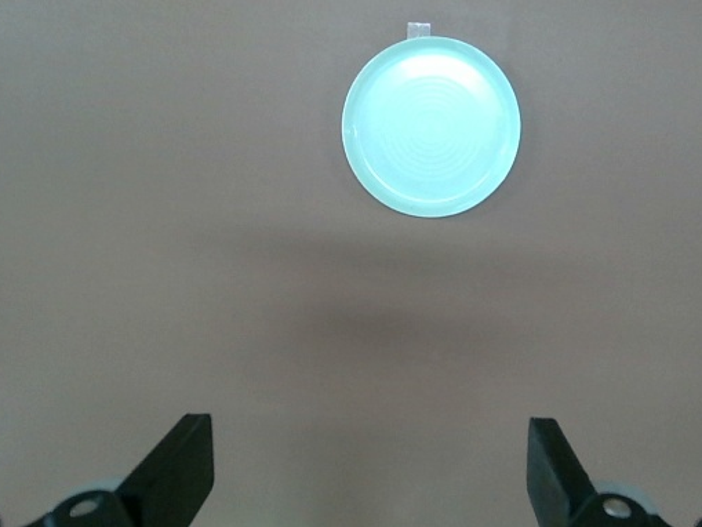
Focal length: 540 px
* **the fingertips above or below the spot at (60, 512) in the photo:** Above.
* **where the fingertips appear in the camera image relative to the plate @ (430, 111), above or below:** Below.
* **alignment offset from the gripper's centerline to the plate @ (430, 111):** 36 millimetres to the right, 148 millimetres up.
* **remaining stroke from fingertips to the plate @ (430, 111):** 409 millimetres.
